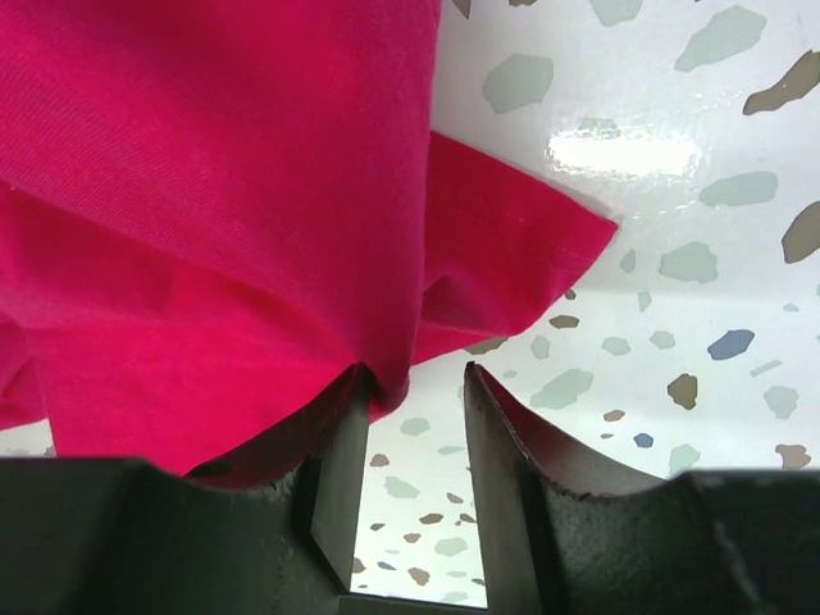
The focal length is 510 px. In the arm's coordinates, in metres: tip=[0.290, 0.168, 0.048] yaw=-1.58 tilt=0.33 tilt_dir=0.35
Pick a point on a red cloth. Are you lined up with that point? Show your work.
Red cloth: at (237, 217)
Where the gripper would land: (427, 316)
Gap right in the image ≈ -0.040 m
Gap up in the image ≈ 0.053 m
Image right, in the arm's axes = (cos(yaw), sin(yaw)) = (cos(-1.58), sin(-1.58)) = (-0.009, -1.000)
Image up, in the arm's axes = (-sin(yaw), cos(yaw)) = (1.000, -0.009)
Move = gap right × image right + gap up × image up = -0.040 × (-0.009, -1.000) + 0.053 × (1.000, -0.009) = (0.053, 0.040) m
New position = tip + move = (0.290, 0.168) + (0.053, 0.040) = (0.343, 0.208) m
Length of the move = √(0.053² + 0.040²) = 0.066 m
Lined up (within 0.02 m)? 0.066 ≥ 0.02, so no
